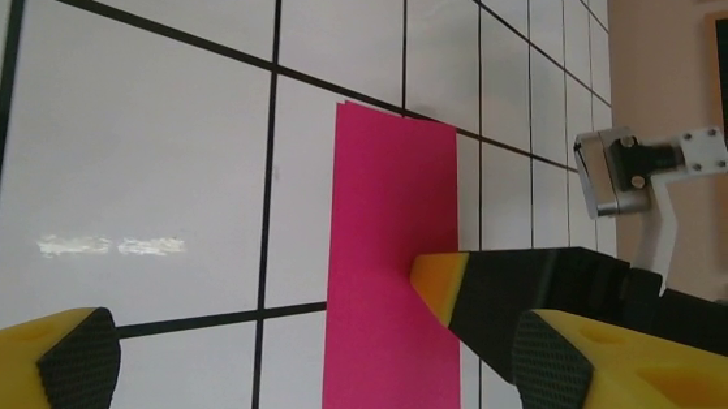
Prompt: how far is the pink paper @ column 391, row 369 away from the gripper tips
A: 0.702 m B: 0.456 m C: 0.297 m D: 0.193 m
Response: D

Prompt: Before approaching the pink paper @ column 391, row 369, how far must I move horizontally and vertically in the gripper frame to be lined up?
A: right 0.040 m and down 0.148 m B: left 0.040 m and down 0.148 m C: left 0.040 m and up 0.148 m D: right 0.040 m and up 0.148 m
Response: A

